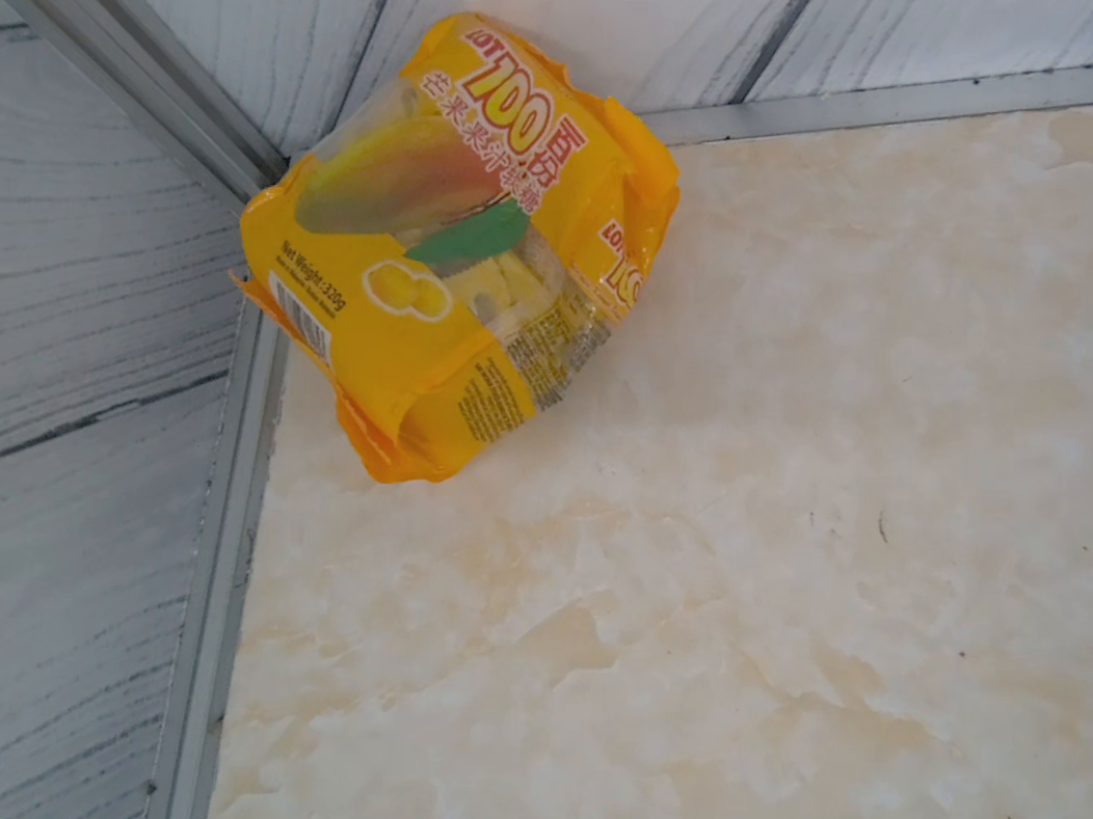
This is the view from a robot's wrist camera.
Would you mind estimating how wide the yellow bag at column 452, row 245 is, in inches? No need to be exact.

6 inches.

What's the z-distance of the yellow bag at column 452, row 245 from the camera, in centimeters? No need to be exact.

29 centimeters.

